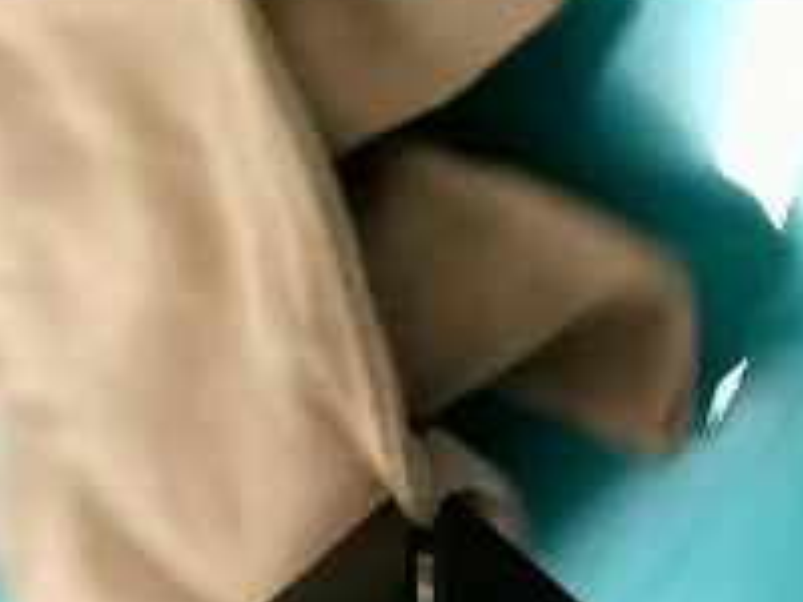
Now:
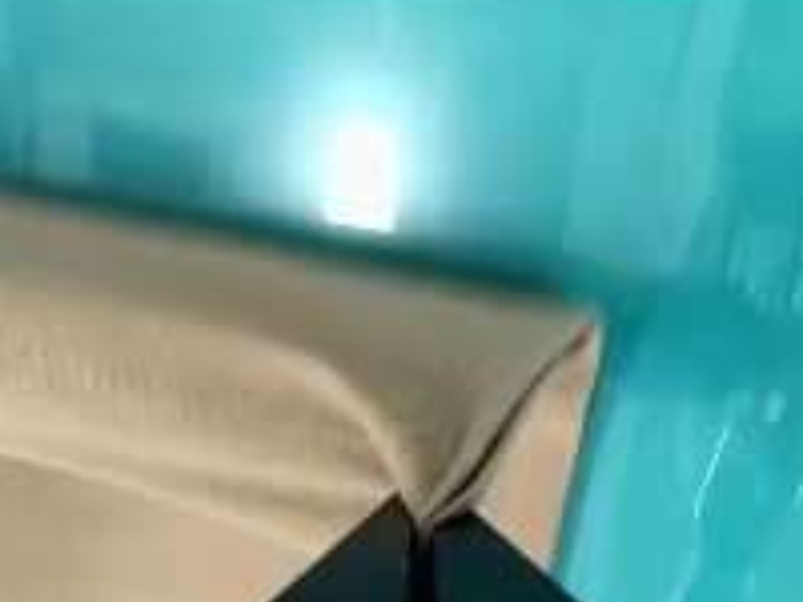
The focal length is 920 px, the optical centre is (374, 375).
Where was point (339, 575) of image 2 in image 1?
on the gripper
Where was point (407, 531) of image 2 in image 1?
on the gripper
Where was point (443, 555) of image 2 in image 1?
on the gripper
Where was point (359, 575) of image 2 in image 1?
on the gripper
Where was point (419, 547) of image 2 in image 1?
on the gripper
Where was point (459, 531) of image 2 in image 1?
on the gripper
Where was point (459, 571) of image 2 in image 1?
on the gripper
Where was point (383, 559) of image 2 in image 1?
on the gripper
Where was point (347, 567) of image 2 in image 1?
on the gripper
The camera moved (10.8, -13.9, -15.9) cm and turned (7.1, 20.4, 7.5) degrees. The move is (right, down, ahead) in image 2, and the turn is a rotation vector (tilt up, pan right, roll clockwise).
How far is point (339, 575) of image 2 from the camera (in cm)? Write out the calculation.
Match in image 1: it moves with the camera, so can't triangulate
Depth by eye ≈ 12.7 cm
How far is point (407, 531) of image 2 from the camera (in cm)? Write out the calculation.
Match in image 1: it moves with the camera, so can't triangulate
Depth by eye ≈ 14.3 cm
